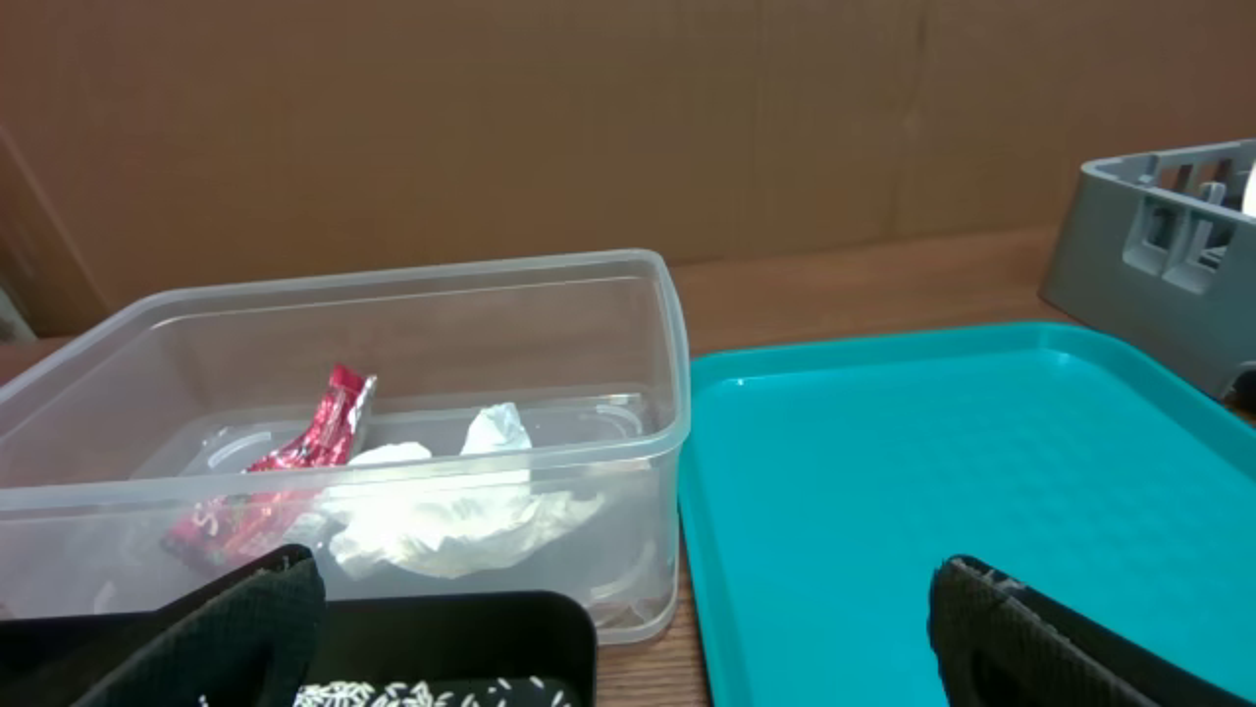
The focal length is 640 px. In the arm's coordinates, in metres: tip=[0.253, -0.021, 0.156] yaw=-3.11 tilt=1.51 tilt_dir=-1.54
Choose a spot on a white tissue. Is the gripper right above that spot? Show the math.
White tissue: at (452, 527)
Where the gripper would land: below the picture
Offset right in the picture ≈ -0.073 m
Offset up in the picture ≈ 0.113 m
Picture right, in the arm's axes = (cos(yaw), sin(yaw)) = (cos(-3.11), sin(-3.11)) = (-1.000, -0.032)
Picture up, in the arm's axes = (-sin(yaw), cos(yaw)) = (0.032, -1.000)
Move = offset right × picture right + offset up × picture up = -0.073 × (-1.000, -0.032) + 0.113 × (0.032, -1.000) = (0.077, -0.111) m
New position = tip + move = (0.253, -0.021) + (0.077, -0.111) = (0.330, -0.132) m
Length of the move = √(0.077² + (-0.111)²) = 0.135 m
Lined up (within 0.02 m)? 0.135 ≥ 0.02, so no
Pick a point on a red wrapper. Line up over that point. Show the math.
Red wrapper: at (228, 533)
Where the gripper would land: below the picture
Offset right in the picture ≈ -0.156 m
Offset up in the picture ≈ 0.107 m
Picture right, in the arm's axes = (cos(yaw), sin(yaw)) = (cos(-3.11), sin(-3.11)) = (-1.000, -0.032)
Picture up, in the arm's axes = (-sin(yaw), cos(yaw)) = (0.032, -1.000)
Move = offset right × picture right + offset up × picture up = -0.156 × (-1.000, -0.032) + 0.107 × (0.032, -1.000) = (0.159, -0.102) m
New position = tip + move = (0.253, -0.021) + (0.159, -0.102) = (0.412, -0.123) m
Length of the move = √(0.159² + (-0.102)²) = 0.189 m
Lined up to begin with (within 0.02 m)? 0.189 ≥ 0.02, so no
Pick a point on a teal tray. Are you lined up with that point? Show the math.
Teal tray: at (1009, 444)
Where the gripper would land: below the picture
Offset right in the picture ≈ 0.205 m
Offset up in the picture ≈ 0.220 m
Picture right, in the arm's axes = (cos(yaw), sin(yaw)) = (cos(-3.11), sin(-3.11)) = (-1.000, -0.032)
Picture up, in the arm's axes = (-sin(yaw), cos(yaw)) = (0.032, -1.000)
Move = offset right × picture right + offset up × picture up = 0.205 × (-1.000, -0.032) + 0.220 × (0.032, -1.000) = (-0.198, -0.227) m
New position = tip + move = (0.253, -0.021) + (-0.198, -0.227) = (0.055, -0.248) m
Length of the move = √((-0.198)² + (-0.227)²) = 0.301 m
Lined up (within 0.02 m)? 0.301 ≥ 0.02, so no
